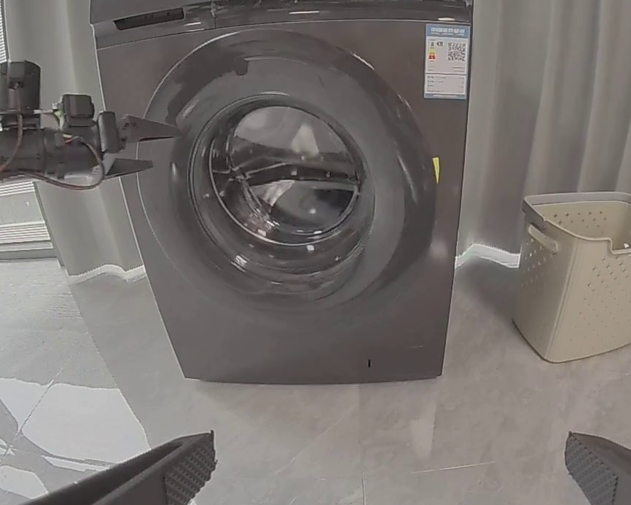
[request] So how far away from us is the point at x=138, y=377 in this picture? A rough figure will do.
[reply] 891 millimetres.
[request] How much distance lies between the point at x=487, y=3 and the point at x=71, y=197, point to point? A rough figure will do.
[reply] 1491 millimetres.
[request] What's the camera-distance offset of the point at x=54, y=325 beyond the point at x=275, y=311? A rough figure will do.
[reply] 382 millimetres.
